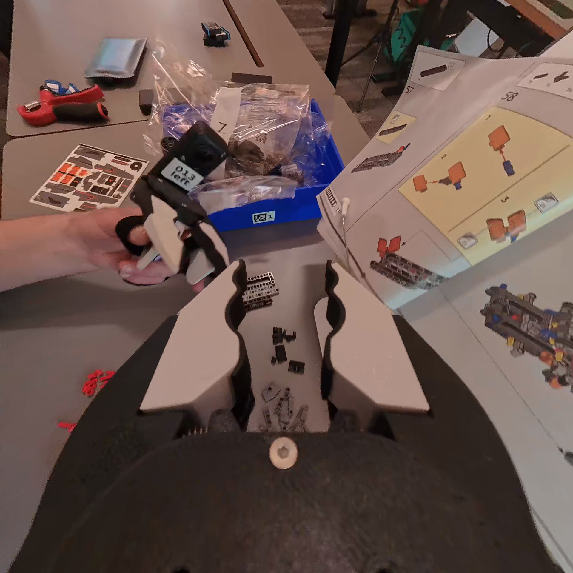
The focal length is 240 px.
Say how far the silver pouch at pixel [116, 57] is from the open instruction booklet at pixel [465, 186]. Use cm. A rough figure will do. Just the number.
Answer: 85
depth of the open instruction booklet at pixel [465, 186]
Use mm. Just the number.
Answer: 181
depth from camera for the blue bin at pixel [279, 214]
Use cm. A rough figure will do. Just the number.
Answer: 44
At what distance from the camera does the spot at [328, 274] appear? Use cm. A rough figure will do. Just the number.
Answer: 12
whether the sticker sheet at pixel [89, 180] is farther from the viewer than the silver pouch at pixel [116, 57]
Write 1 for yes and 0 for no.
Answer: 0
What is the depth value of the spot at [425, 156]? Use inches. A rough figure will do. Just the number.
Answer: 8
